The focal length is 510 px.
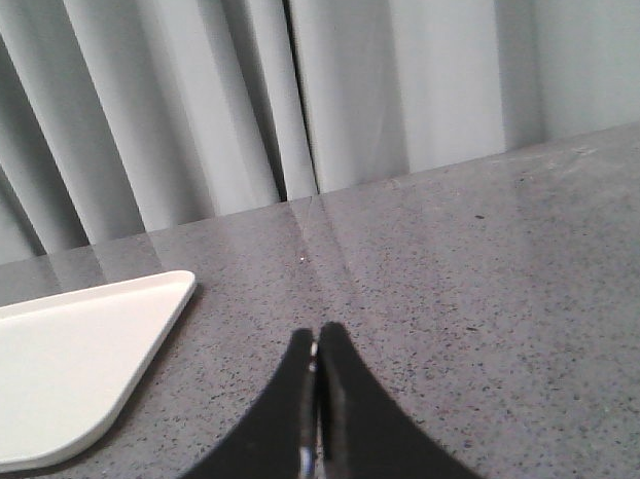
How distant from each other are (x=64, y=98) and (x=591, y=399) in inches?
25.97

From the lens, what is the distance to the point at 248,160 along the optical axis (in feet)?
2.10

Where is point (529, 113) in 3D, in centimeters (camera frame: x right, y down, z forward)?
(26.2, -15.8, 63.7)

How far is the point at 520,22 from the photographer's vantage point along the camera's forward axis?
0.60 m

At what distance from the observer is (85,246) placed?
687mm

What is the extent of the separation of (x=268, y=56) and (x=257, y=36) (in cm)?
2.5

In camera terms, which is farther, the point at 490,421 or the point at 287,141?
the point at 287,141

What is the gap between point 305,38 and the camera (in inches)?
23.01

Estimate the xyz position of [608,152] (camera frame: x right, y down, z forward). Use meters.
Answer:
(0.298, -0.090, 0.529)

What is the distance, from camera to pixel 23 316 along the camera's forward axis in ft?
1.60

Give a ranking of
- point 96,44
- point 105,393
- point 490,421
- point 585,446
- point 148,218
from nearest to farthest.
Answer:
point 585,446, point 490,421, point 105,393, point 96,44, point 148,218

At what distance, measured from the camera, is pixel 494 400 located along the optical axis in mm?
245

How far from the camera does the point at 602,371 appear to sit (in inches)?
9.64

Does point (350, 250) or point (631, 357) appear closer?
point (631, 357)

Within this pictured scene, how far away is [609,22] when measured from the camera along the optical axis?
23.01 inches

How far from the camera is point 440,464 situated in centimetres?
6.4

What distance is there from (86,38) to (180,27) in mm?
109

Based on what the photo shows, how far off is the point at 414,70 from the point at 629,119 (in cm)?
26.4

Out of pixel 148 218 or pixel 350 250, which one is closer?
pixel 350 250

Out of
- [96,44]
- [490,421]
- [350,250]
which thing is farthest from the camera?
[96,44]

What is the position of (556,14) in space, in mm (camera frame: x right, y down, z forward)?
(280, -267, 603)

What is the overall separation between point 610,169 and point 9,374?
1.790ft

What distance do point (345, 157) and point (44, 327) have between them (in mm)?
380
